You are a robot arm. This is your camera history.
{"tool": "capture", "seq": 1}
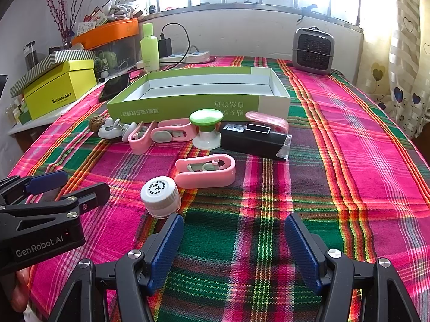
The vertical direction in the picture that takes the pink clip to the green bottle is up.
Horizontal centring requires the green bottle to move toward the right.
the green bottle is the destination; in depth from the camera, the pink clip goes farther
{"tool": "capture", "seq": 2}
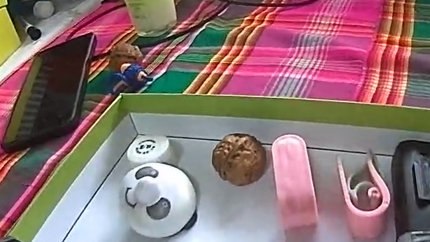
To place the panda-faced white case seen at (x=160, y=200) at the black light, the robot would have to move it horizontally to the right in the image.
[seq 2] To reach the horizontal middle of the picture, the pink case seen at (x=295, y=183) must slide left.
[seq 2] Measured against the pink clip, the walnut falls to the left in the image.
